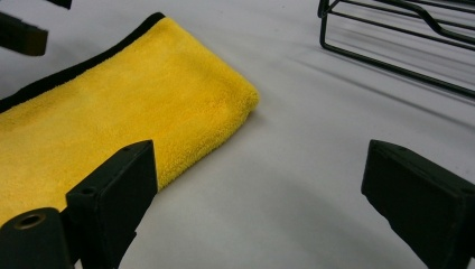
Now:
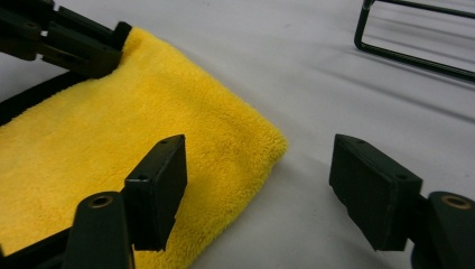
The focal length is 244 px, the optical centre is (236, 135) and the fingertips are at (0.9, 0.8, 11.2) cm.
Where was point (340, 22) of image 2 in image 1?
[313, 30]
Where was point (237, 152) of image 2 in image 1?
[227, 102]
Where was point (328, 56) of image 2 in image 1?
[301, 51]
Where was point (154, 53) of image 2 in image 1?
[179, 38]
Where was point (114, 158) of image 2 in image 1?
[146, 103]
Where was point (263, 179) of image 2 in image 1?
[242, 118]
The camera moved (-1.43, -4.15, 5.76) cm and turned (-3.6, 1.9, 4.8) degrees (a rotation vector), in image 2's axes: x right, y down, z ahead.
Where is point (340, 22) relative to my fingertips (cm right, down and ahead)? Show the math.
Match in image 1: (313, 30)
Lens distortion: small
Corrected for the turn = (313, 30) rotated by (3.6, -1.9, -4.8) degrees = (297, 6)
Disparity in x = 297 - 340 = -43 px
Pixels from centre = 297 - 236 = 61 px
Depth = (focal length * move right - pixels from centre * move ahead) / disparity = (244 * (-1.43) - 61 * 5.76) / (-43) = (-348.92 - 351.36) / (-43) = -700.28 / (-43) = 16.3 cm
Right of the camera = (x - centre x) * depth / focal length = (340 - 236) * 16.3 / 244 = 6.9 cm
Down from the camera = (y - centre y) * depth / focal length = (22 - 135) * 16.3 / 244 = -7.5 cm
Offset = (right, down, depth) - fingertips = (6.9, -7.5, 16.3) - (0.9, 0.8, 11.2) = (6.0, -8.3, 5.1) cm
Would closing now pinch that exact spot? no
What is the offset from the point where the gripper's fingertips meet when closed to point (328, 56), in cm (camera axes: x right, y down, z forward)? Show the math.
Match in image 1: (301, 51)
Lens distortion: small
Corrected for the turn = (301, 51) rotated by (3.6, -1.9, -4.8) degrees = (286, 29)
Disparity in x = 286 - 328 = -42 px
Pixels from centre = 286 - 236 = 50 px
Depth = (focal length * move right - pixels from centre * move ahead) / disparity = (244 * (-1.43) - 50 * 5.76) / (-42) = (-348.92 - 288) / (-42) = -636.92 / (-42) = 15.2 cm
Right of the camera = (x - centre x) * depth / focal length = (328 - 236) * 15.2 / 244 = 5.7 cm
Down from the camera = (y - centre y) * depth / focal length = (56 - 135) * 15.2 / 244 = -4.9 cm
Offset = (right, down, depth) - fingertips = (5.7, -4.9, 15.2) - (0.9, 0.8, 11.2) = (4.8, -5.7, 4.0) cm
Would closing now pinch that exact spot? no
